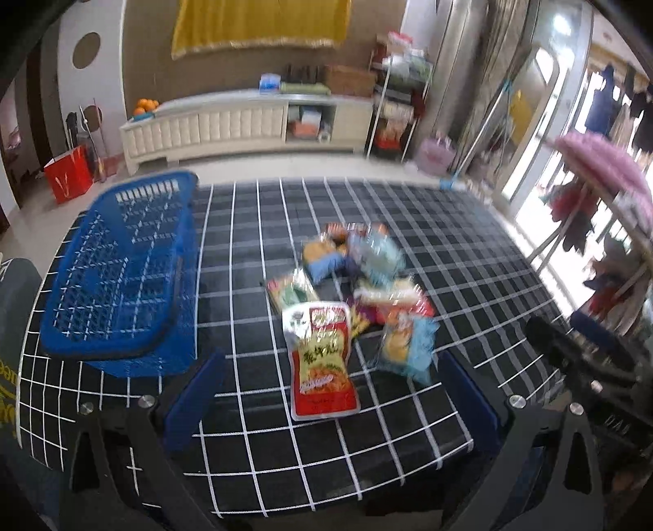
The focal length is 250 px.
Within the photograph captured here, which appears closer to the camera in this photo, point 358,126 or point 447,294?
point 447,294

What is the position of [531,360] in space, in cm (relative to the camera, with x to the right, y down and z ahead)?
(35.0, 15.1, 31.1)

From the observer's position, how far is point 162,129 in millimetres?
1110

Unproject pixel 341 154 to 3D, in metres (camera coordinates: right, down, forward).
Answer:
(0.078, -0.863, 1.652)

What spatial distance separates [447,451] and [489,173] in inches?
92.90

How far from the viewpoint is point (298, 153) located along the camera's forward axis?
156.1cm

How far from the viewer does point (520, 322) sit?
0.362 m

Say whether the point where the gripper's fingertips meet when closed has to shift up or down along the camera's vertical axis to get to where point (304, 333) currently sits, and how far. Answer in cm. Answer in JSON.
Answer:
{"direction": "down", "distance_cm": 3.3}

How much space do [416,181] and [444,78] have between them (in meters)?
0.856

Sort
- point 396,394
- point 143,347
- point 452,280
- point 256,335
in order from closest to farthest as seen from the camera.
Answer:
point 143,347 < point 396,394 < point 256,335 < point 452,280

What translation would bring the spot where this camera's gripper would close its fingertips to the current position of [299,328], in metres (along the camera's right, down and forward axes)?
(-0.036, 0.028, 0.155)

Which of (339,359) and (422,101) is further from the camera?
(422,101)

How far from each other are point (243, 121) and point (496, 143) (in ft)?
7.640

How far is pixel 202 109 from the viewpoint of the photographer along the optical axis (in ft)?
3.675

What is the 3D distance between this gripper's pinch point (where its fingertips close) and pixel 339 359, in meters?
0.148

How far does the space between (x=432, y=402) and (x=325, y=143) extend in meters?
1.694

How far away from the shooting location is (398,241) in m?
0.444

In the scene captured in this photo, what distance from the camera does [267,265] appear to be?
0.365 metres

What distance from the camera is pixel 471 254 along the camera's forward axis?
0.460 metres

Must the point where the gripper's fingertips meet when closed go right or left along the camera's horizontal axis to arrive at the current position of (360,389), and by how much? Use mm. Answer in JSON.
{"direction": "right", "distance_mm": 36}

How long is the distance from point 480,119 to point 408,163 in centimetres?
74.7

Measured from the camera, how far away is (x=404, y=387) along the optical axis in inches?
10.77

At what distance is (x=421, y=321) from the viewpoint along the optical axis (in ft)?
0.967

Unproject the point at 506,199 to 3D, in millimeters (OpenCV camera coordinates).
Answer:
(1371, -585, 1529)

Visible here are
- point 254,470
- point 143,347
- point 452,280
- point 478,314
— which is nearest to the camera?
point 143,347

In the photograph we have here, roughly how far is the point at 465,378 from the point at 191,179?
1.128 feet

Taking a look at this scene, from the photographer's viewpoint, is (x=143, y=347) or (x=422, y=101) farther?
(x=422, y=101)
